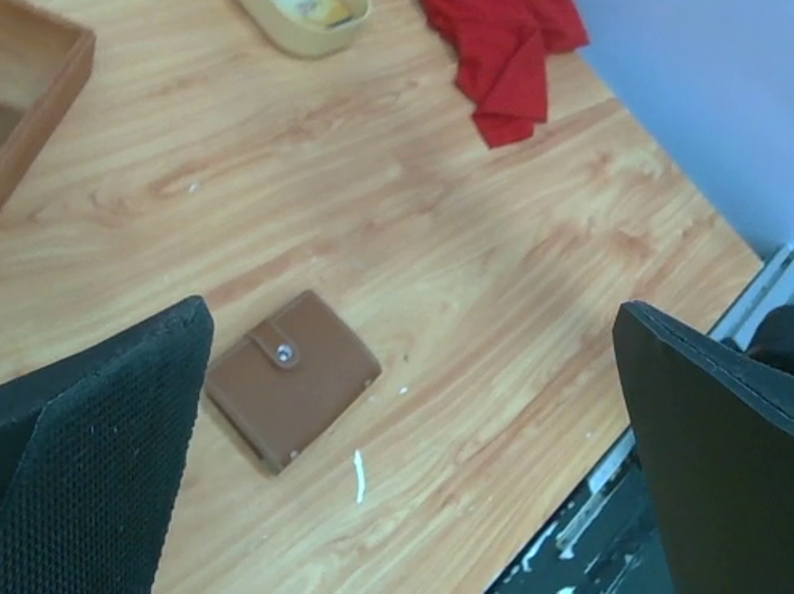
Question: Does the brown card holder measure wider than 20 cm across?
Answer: no

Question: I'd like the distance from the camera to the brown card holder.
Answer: 46.2 cm

